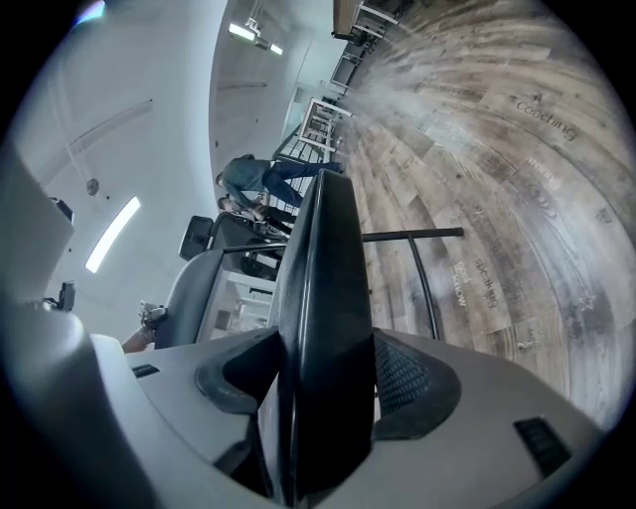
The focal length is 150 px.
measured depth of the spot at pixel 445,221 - 37 centimeters
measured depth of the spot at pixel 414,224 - 49 centimeters
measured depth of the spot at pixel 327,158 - 248 centimeters
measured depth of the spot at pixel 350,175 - 129 centimeters
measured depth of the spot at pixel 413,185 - 53 centimeters
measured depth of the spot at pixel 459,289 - 31 centimeters
